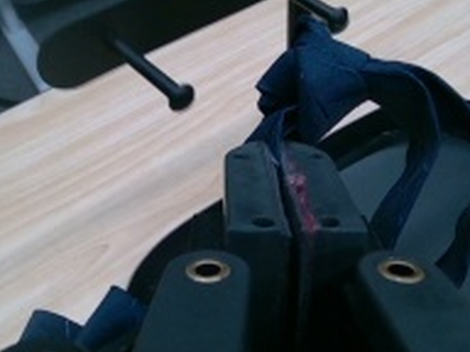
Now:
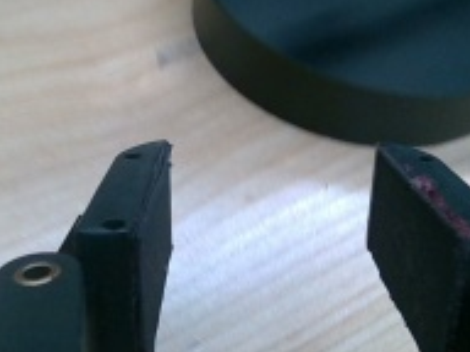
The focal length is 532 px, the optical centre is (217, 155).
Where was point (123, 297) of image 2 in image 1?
on the gripper
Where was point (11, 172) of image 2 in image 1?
out of view
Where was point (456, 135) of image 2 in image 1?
out of view
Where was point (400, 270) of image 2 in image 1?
on the gripper
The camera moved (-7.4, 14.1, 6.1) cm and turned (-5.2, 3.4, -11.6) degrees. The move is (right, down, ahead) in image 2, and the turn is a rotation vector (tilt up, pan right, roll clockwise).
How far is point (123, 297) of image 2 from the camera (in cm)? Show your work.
Match in image 1: it moves with the camera, so can't triangulate
Depth ≈ 7.6 cm
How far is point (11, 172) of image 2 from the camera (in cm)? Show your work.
Match in image 1: out of view, so can't triangulate
Depth ≈ 17.8 cm
